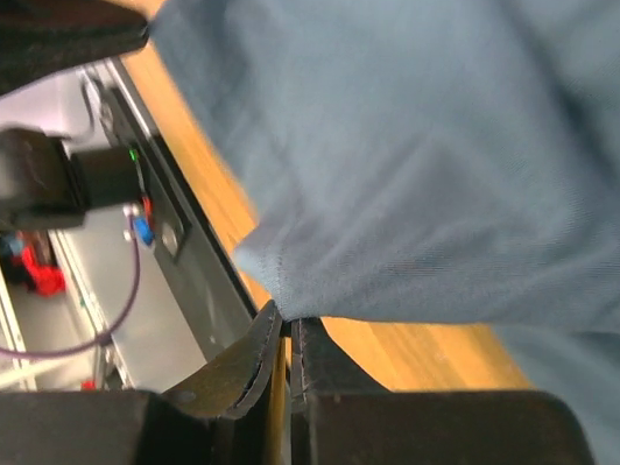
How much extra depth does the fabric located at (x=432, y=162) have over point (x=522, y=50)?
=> 2.5 centimetres.
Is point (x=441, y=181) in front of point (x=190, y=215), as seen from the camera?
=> Yes.
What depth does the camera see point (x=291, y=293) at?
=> 13.2 centimetres.
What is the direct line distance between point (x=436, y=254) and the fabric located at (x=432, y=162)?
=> 3.7 centimetres.
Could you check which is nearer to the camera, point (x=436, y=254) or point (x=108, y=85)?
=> Point (x=436, y=254).
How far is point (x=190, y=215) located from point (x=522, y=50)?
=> 31.5 centimetres.
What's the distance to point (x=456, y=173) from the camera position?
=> 16.7 centimetres.
